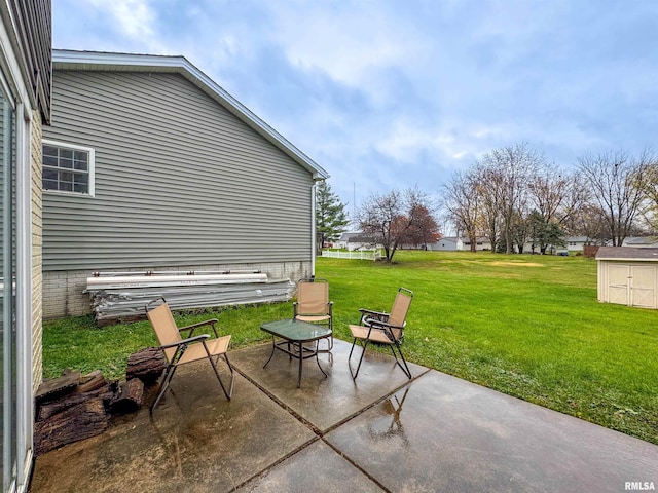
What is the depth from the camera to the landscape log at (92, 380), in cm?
265.8
